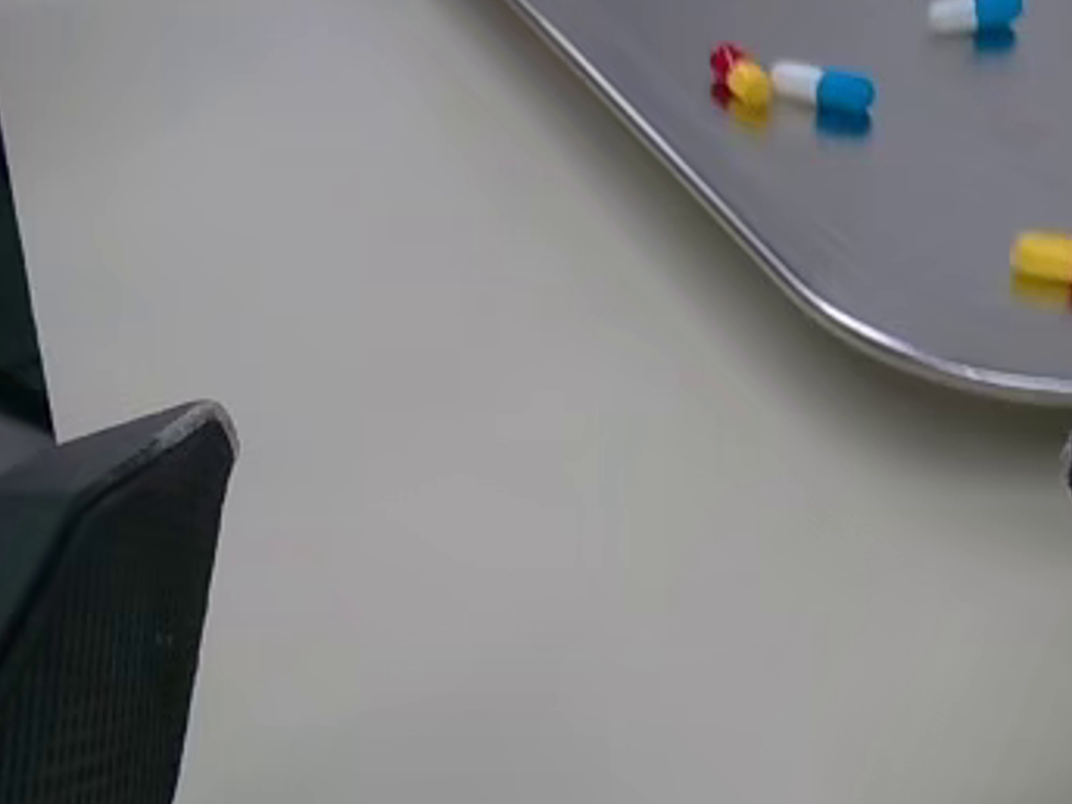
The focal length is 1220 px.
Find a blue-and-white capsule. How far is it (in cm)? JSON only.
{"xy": [799, 82], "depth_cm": 25.3}
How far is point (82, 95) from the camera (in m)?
0.297
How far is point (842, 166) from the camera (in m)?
0.239
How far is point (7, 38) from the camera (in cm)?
32.4
